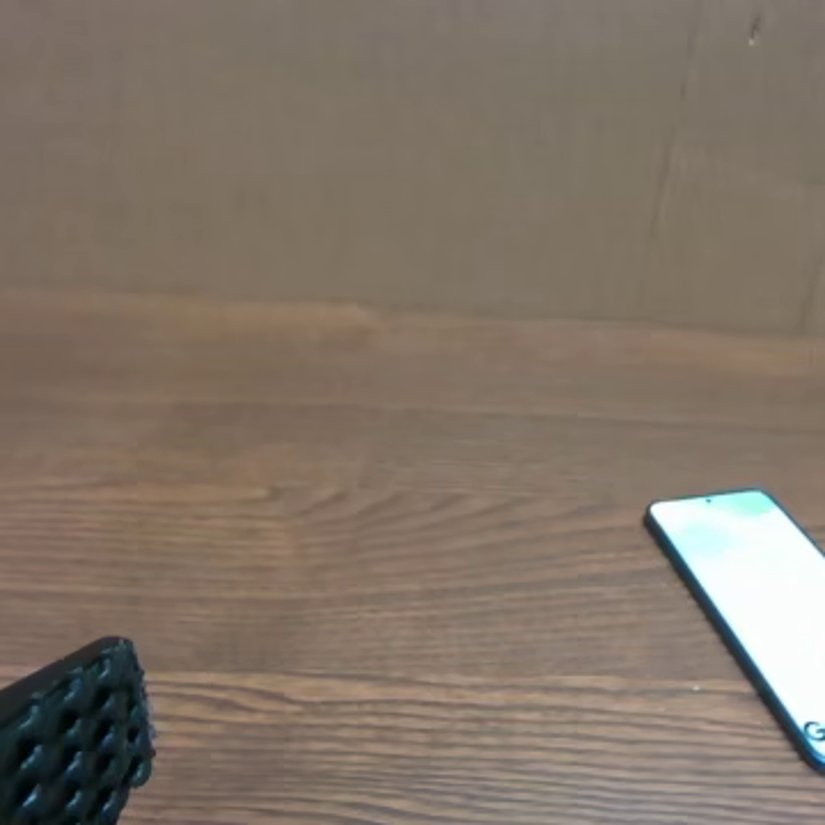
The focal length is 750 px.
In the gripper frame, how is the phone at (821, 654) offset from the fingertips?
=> It's 0.13 m to the right, 0.16 m down and 0.17 m forward in the gripper's frame.
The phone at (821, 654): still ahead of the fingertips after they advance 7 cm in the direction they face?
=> yes
